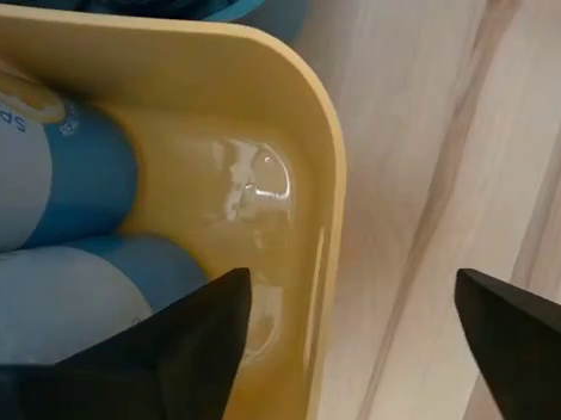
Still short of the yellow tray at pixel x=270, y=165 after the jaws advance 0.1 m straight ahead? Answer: No.
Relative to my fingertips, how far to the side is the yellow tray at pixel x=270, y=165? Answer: It's 0.035 m to the left.
